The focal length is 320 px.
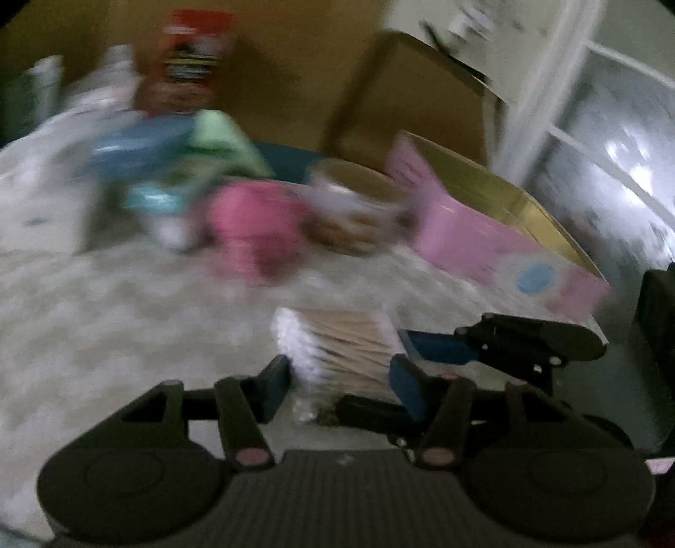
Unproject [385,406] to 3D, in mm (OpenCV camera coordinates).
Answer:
(16, 47, 116)

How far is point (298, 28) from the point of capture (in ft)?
1.14

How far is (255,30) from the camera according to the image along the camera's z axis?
333mm

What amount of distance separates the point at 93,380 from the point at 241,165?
0.20 meters

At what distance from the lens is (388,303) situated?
0.721ft

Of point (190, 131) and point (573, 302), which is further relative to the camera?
point (573, 302)

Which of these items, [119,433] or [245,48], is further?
[245,48]

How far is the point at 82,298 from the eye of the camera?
13.0cm

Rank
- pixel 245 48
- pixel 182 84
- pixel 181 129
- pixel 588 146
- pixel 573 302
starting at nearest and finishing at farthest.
pixel 181 129 < pixel 182 84 < pixel 573 302 < pixel 245 48 < pixel 588 146

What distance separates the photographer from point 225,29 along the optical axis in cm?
25.8

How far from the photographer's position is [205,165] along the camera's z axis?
0.676 ft

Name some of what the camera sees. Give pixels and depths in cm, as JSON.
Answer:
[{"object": "pink cloth", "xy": [253, 219], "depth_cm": 16.6}, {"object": "mug", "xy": [359, 207], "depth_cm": 23.0}, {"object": "green cloth", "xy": [224, 139], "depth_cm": 22.8}, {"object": "pink box", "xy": [498, 236], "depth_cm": 26.7}]

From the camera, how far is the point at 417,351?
16.1 centimetres

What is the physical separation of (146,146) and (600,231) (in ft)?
2.29

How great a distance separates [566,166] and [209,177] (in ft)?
2.22

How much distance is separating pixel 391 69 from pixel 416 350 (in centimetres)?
48.1

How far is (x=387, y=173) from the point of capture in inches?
18.78

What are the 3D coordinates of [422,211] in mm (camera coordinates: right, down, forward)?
(76, -73, 294)
